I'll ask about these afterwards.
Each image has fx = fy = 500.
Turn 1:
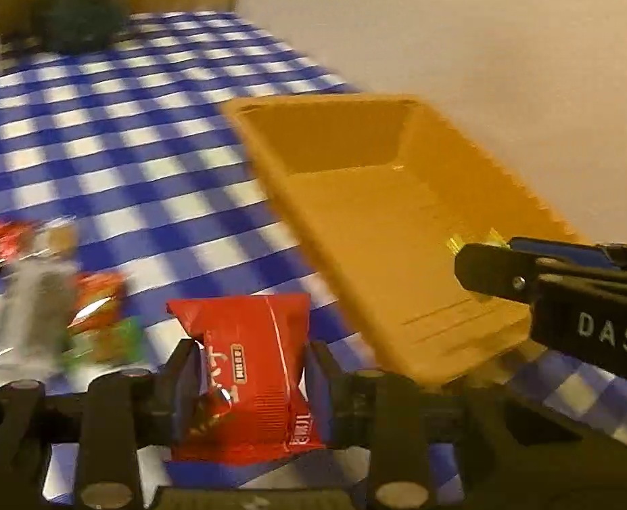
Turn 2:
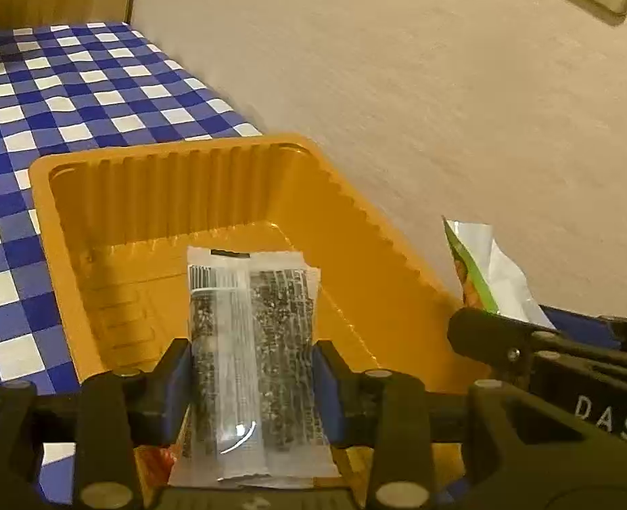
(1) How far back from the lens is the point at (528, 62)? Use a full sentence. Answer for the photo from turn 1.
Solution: In camera coordinates, the point at (528, 62) has a depth of 42.2 centimetres.
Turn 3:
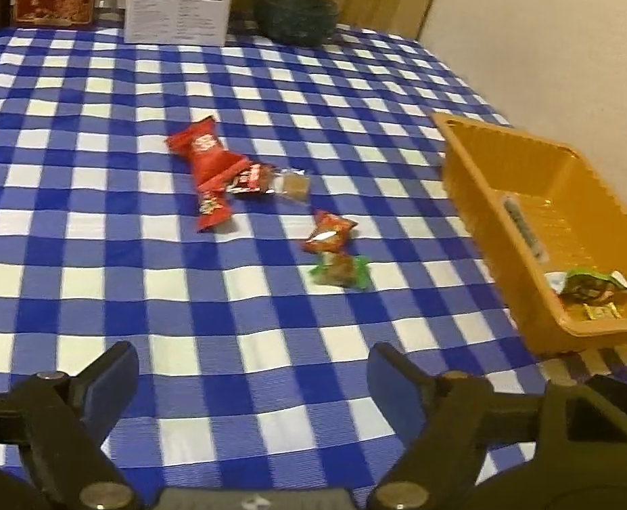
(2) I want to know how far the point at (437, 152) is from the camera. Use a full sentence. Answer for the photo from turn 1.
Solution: The picture puts the point at (437, 152) at a depth of 45.0 centimetres.
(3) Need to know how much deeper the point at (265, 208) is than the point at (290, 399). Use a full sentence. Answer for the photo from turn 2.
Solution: With the point at (290, 399) set to zero depth, the point at (265, 208) sits at 24.9 centimetres.
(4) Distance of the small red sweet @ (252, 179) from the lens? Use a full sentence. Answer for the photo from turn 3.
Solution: Measured from the camera, the small red sweet @ (252, 179) is 40.7 centimetres away.
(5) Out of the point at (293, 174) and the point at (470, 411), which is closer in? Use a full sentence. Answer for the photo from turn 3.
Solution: Of the two, the point at (293, 174) and the point at (470, 411), the one nearest the camera is the point at (470, 411).
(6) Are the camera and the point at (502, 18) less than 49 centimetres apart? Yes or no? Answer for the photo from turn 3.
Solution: no
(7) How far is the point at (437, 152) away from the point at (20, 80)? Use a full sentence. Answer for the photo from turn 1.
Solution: The point at (437, 152) and the point at (20, 80) sit about 44.6 centimetres from each other.
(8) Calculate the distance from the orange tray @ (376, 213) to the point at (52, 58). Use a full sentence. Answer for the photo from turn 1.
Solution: The actual distance between the orange tray @ (376, 213) and the point at (52, 58) is close to 42.7 centimetres.
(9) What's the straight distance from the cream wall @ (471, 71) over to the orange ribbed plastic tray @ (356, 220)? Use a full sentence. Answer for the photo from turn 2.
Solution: The real-world distance between the cream wall @ (471, 71) and the orange ribbed plastic tray @ (356, 220) is approximately 13.3 centimetres.
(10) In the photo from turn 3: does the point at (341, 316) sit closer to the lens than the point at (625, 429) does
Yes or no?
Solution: no
